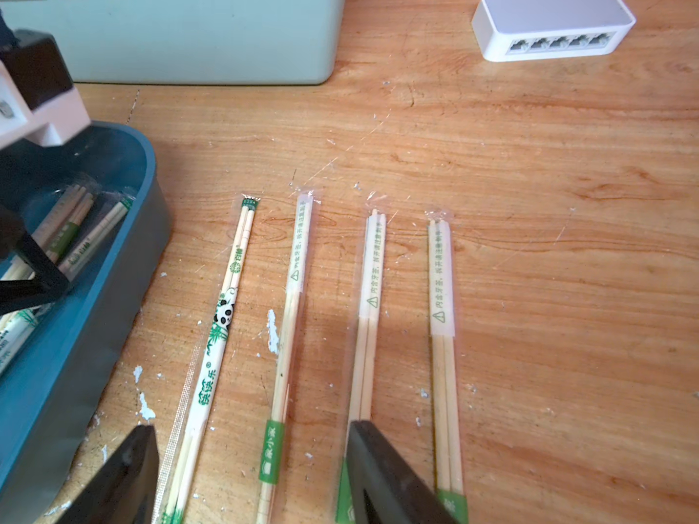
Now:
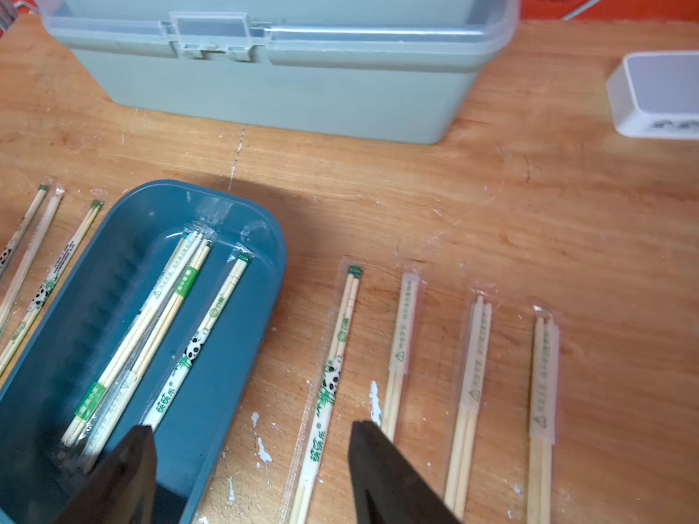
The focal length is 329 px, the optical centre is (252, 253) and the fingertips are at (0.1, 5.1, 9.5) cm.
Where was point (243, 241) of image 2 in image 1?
[126, 186]
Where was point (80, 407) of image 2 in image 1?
out of view
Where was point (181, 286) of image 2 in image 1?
[56, 242]
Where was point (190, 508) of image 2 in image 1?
out of view
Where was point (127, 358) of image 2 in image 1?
out of view
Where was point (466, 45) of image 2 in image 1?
out of view
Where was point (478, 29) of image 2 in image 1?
out of view
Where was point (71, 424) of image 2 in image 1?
out of view
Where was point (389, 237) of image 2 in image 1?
[285, 169]
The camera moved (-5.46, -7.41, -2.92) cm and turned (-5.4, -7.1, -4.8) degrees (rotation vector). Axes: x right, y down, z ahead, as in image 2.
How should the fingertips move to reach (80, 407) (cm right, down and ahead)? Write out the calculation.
In image 1: out of view, so can't triangulate
Estimated depth ≈ 27.5 cm
Right of the camera ≈ -14.4 cm
Down from the camera ≈ 12.1 cm
Offset = (right, down, depth) - fingertips = (-14.4, 12.1, 27.5) - (0.1, 5.1, 9.5) = (-14.5, 7.0, 18.0) cm
Is that point where the fingertips would close? no
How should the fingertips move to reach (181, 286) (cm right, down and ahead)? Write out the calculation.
In image 1: (56, 242)
Lens distortion: small
With the camera's turn undone = (56, 242) rotated by (5.4, 7.1, 4.8) degrees = (109, 199)
Disparity in y = 199 - 286 = -87 px
Pixels from centre = 199 - 253 = -54 px
Depth = (focal length · move down - pixels from centre · move ahead) / disparity = (329 · (-7.41) - (-54) · (-2.92)) / (-87) = (-2437.89 - 157.68) / (-87) = -2595.57 / (-87) = 29.8 cm
Right of the camera ≈ -6.4 cm
Down from the camera ≈ 2.8 cm
Offset = (right, down, depth) - fingertips = (-6.4, 2.8, 29.8) - (0.1, 5.1, 9.5) = (-6.5, -2.3, 20.3) cm
Is that point where the fingertips would close? no
